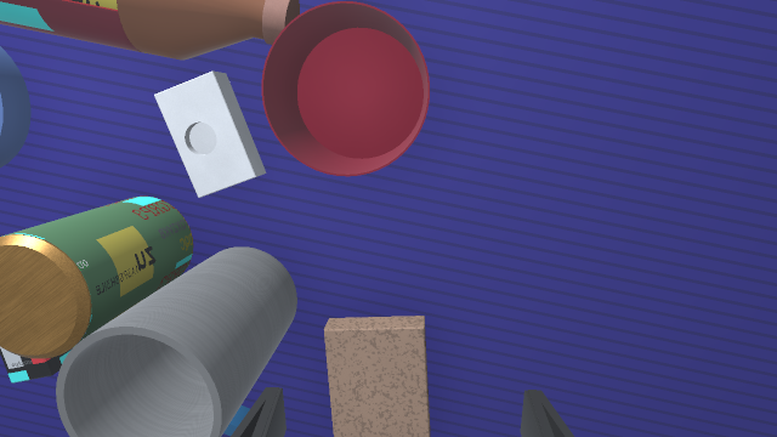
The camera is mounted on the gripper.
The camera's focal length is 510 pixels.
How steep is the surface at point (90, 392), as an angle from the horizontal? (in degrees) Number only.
90

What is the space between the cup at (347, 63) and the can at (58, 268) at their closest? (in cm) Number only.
10.7

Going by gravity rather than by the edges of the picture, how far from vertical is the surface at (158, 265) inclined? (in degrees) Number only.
0

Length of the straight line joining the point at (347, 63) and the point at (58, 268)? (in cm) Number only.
19.8

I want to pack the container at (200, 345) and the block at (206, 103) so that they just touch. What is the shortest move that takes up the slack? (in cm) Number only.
4.1

